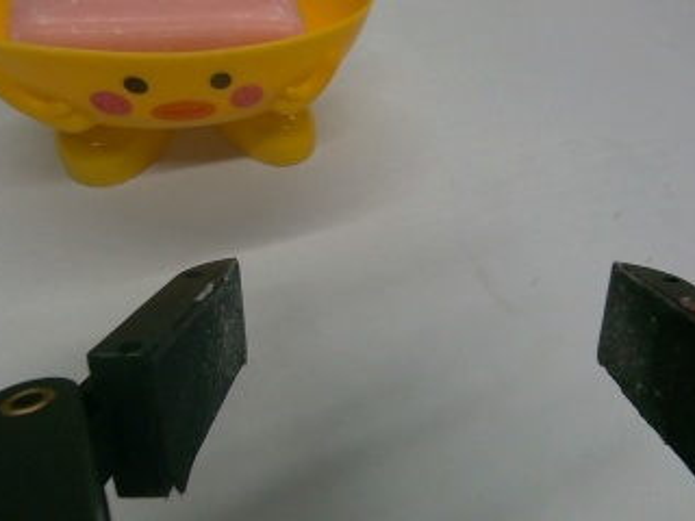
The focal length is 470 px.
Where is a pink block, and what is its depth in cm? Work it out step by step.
Pixel: (153, 22)
Endpoints: (9, 26), (302, 26)
Size in the image = 302 − 9 = 293 px
Actual size ≈ 7.4 cm
Depth = focal length × actual size ÷ size in the image = 470 × 7.4 ÷ 293 = 11.9 cm
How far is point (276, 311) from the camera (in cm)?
14.6
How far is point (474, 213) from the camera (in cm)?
18.0
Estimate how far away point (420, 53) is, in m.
0.229
